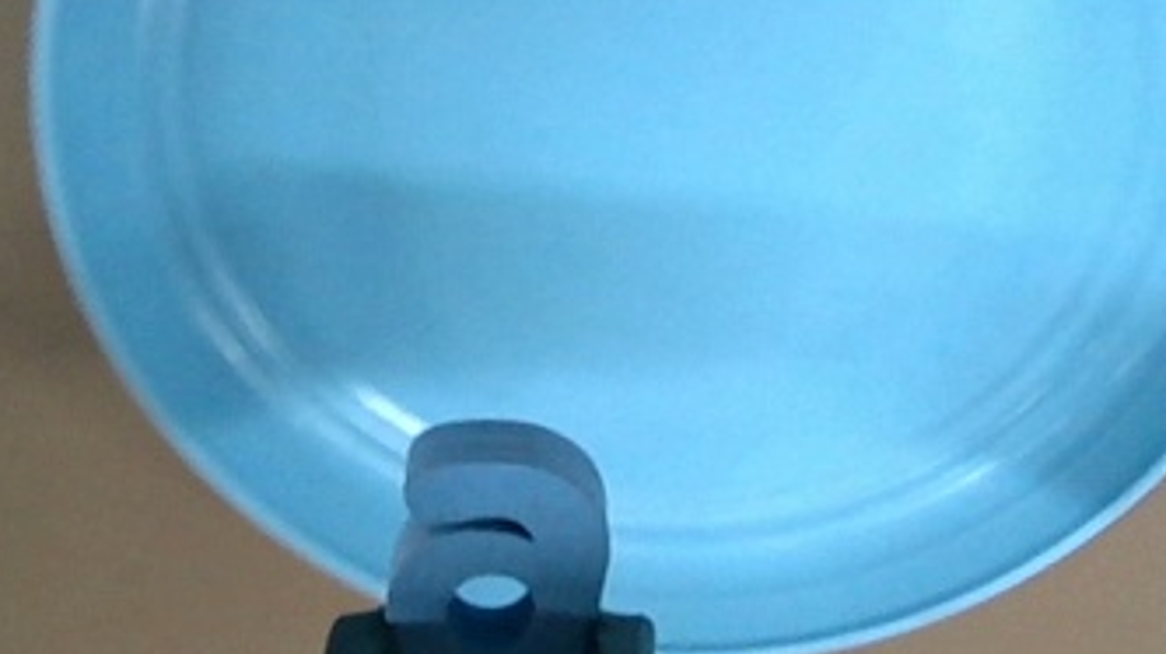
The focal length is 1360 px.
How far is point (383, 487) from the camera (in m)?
0.26
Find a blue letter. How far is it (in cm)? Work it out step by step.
Pixel: (495, 554)
Opposite edges: (398, 542), (602, 573)
Apparent span = sqrt((602 - 398)^2 + (573 - 542)^2) = 206 px
Actual span: about 2.3 cm
Depth = focal length * actual span / apparent span = 1360 * 2.3 / 206 = 15.2 cm
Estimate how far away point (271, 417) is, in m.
0.25
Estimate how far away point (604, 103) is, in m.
0.23
